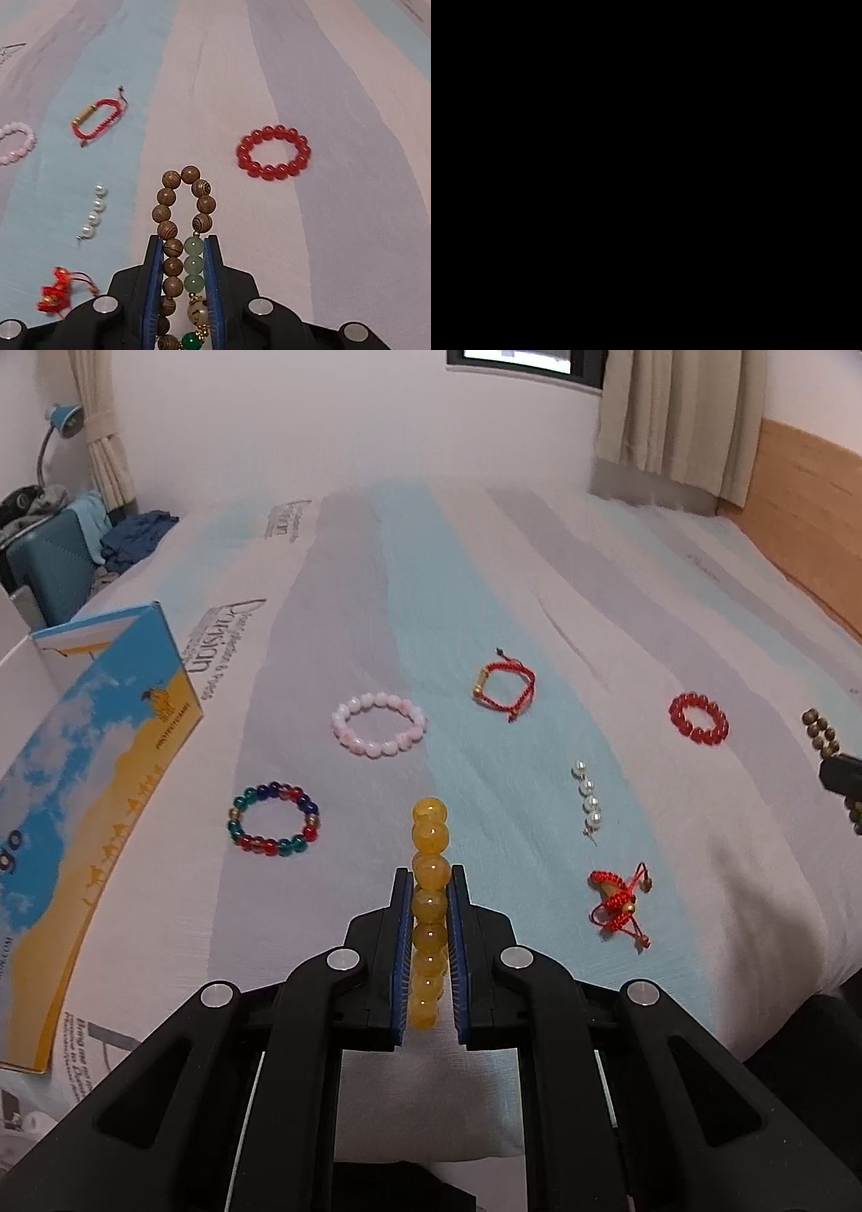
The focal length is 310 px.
(1) Depth check: which is nearer the camera, the spot at pixel column 221, row 229 or the striped bedsheet near column 279, row 42?
Solution: spot at pixel column 221, row 229
(2) From the spot at pixel column 221, row 229, how far is the striped bedsheet near column 279, row 42? Measure in meters. Number only.
Solution: 0.367
(3) need distance the spot at pixel column 400, row 80 to the spot at pixel column 36, row 191
Measure in meters. Number only.
Solution: 0.530
